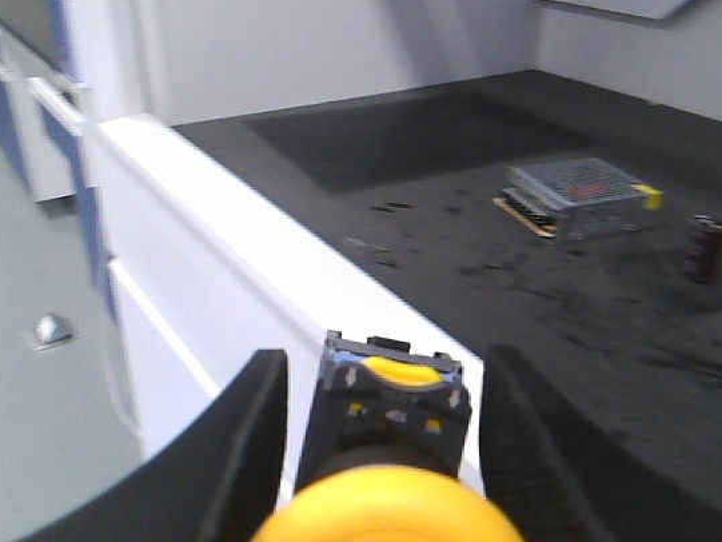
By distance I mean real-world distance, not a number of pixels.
As the crow flies, point x=518, y=170 to point x=26, y=214 is 94.4 inches.
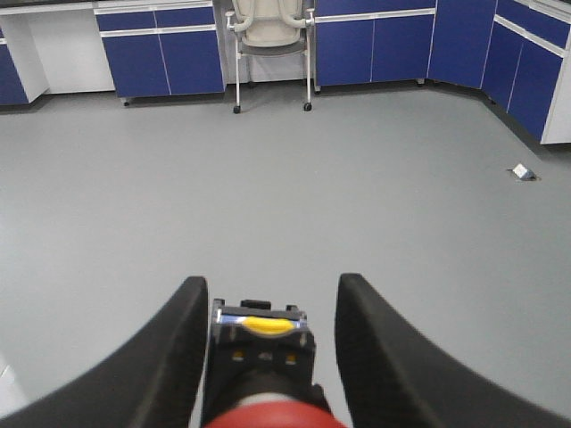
As the crow flies, point x=177, y=46 to point x=71, y=135 is 35.7 inches.
